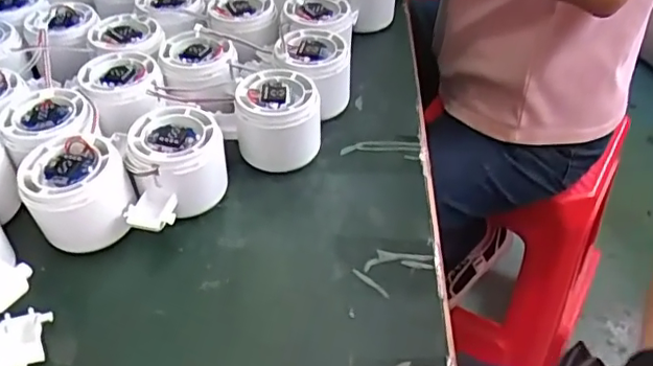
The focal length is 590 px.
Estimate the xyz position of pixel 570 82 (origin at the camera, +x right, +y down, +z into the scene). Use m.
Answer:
(0.302, -0.124, 0.732)

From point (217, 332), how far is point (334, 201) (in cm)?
12.0

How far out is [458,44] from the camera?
2.598 ft

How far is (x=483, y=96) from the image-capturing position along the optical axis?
781mm

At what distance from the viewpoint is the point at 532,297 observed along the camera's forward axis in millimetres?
909

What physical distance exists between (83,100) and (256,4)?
176 mm

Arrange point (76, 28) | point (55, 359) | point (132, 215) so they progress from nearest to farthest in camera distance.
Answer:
point (55, 359) < point (132, 215) < point (76, 28)

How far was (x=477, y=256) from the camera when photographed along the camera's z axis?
3.301 ft

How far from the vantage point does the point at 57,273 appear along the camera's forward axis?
0.357m

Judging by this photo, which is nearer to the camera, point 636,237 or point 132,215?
point 132,215

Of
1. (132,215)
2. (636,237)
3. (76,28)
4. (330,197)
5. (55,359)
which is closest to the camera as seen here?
(55,359)

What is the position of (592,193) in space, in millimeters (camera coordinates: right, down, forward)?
(376, 16, 838)

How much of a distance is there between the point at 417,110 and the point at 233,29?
162 millimetres

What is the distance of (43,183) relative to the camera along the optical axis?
34.1 cm

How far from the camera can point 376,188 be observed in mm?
409

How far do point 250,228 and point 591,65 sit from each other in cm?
53.3

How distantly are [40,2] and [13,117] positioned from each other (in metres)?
0.161

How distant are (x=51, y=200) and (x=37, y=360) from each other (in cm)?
8.6

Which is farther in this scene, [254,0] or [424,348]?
[254,0]

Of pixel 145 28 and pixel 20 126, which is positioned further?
pixel 145 28

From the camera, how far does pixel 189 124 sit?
0.385 metres

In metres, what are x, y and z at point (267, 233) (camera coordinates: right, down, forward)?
(-0.037, 0.032, 0.378)

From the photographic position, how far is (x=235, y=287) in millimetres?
348
